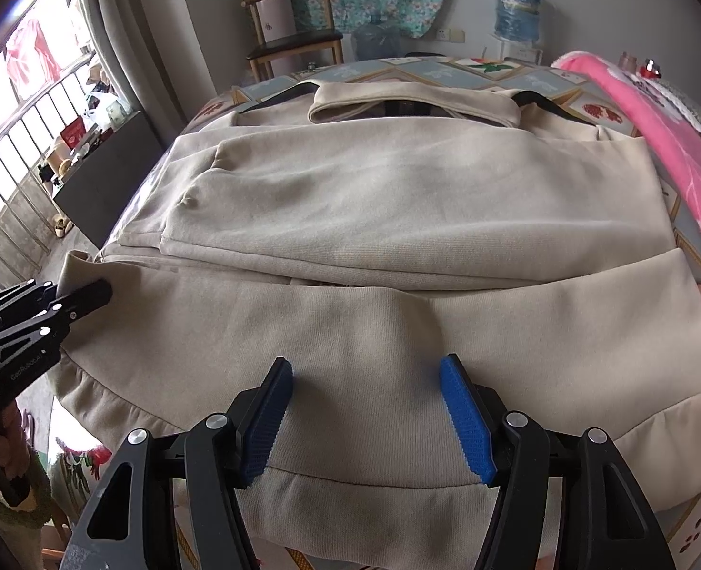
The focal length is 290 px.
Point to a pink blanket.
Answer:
(694,168)

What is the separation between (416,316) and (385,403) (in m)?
0.040

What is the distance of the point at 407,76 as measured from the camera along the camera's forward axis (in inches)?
12.72

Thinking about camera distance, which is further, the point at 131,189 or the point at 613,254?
the point at 131,189

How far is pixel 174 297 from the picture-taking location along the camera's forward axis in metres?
0.153

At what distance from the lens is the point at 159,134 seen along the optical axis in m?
1.049

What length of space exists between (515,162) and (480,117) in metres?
0.065

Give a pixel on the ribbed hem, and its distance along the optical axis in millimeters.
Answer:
(370, 517), 79 millimeters

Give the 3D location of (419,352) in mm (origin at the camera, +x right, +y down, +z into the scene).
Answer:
(28, 28, 115)

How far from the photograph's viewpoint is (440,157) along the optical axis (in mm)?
184

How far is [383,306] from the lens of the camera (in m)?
0.124

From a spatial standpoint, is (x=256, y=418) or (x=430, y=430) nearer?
(x=256, y=418)

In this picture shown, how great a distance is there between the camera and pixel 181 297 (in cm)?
15.2

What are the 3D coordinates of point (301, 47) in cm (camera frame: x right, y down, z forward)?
(-21.5, -95.2, 88.0)

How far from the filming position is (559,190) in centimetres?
14.9

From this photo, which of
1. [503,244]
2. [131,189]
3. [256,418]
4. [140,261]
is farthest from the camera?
[131,189]

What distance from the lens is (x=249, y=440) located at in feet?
0.227

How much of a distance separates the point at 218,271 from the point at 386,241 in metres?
0.098

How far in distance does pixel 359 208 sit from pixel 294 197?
0.049 m
